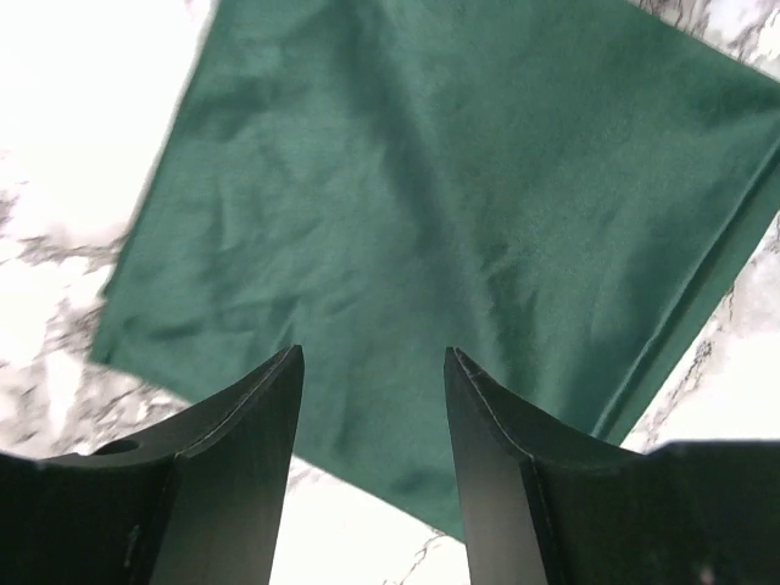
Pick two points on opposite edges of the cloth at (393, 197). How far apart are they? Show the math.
Real size ≈ 26.0 cm
Opposite edges: (185, 95), (688, 342)
Size in the image = sqrt((688 - 185)^2 + (342 - 95)^2) = 560 px
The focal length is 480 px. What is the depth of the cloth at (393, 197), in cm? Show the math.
Distance = focal length * real size / size in the image = 480 * 26.0 / 560 = 22.3 cm
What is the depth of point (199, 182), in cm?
22.4
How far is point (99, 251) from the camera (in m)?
0.233
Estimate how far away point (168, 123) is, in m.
0.220
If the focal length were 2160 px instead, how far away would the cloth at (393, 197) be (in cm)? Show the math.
Distance = focal length * real size / size in the image = 2160 * 26.0 / 560 = 100.3 cm
